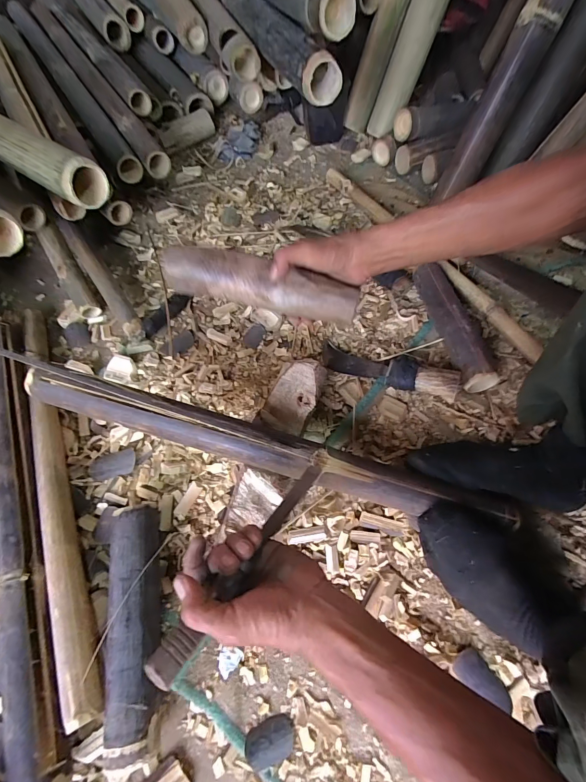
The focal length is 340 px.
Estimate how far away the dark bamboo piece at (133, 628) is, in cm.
42.4
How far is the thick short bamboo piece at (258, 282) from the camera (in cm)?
44.2
